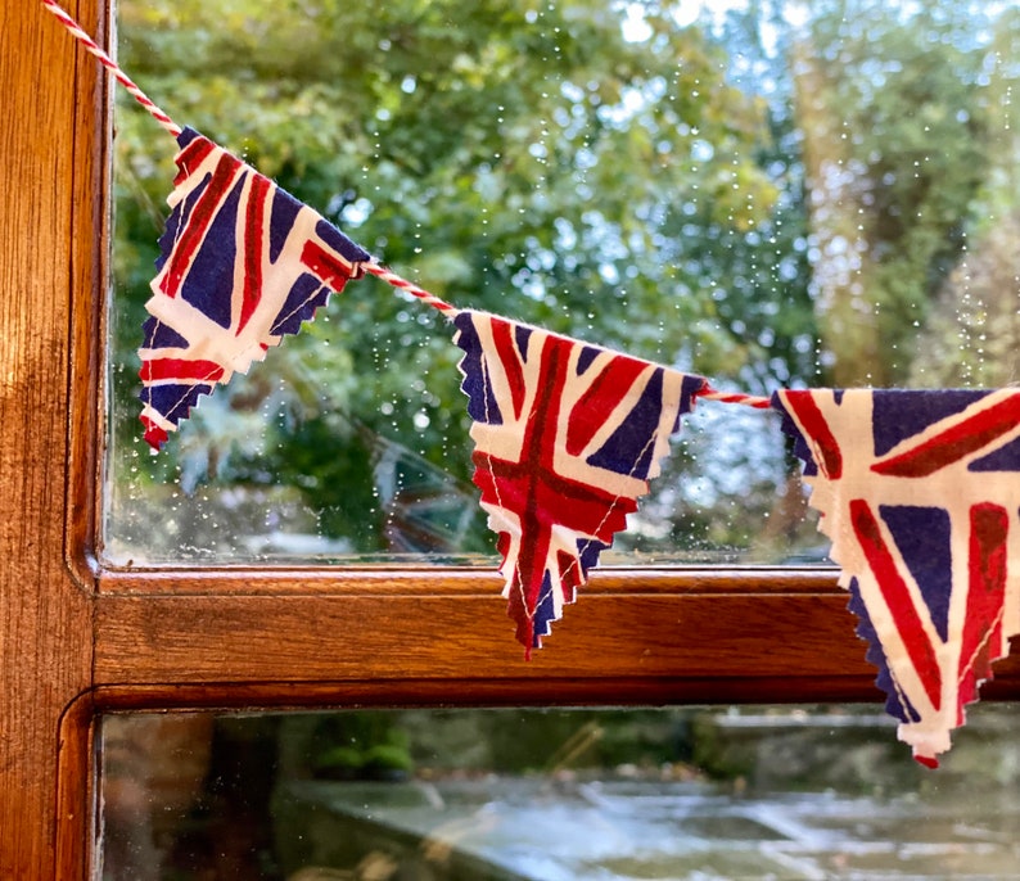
Q1. What's the range from the camera to the triangular fabric flag near [559, 451]?
A. 281 mm
B. 449 mm
A1. B

Q2. I want to know how far the point at [189, 525] is from the camera.
A. 2502 mm
B. 541 mm
C. 5380 mm
D. 1164 mm
A2. B

Q3. Is the point at [79, 565] more than 200 mm from where the picture was taken?
A. No
B. Yes
A3. B

Q4. please estimate depth for the point at [290, 632]
A. 956 mm
B. 514 mm
A4. B

